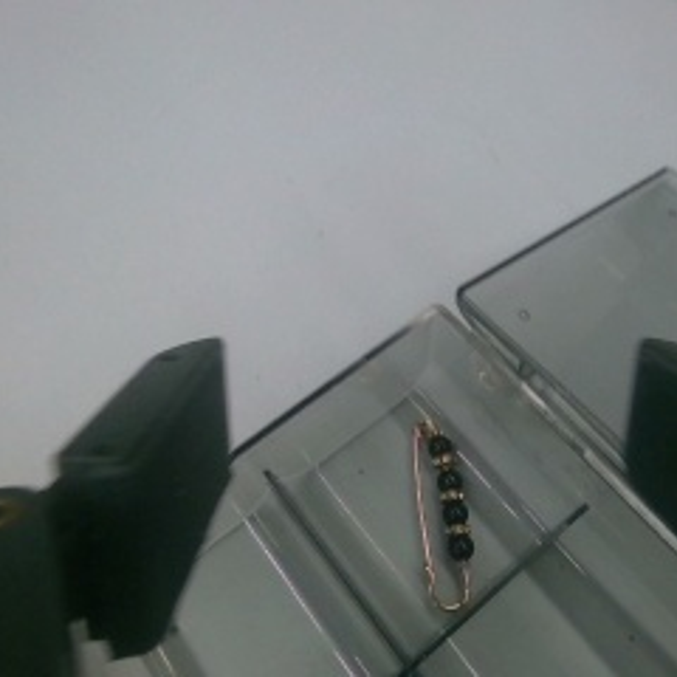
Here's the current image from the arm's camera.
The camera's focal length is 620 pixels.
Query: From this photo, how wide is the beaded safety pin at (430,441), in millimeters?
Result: 15 mm
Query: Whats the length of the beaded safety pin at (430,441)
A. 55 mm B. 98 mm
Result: A
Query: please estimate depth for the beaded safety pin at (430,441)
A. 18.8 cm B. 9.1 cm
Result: A
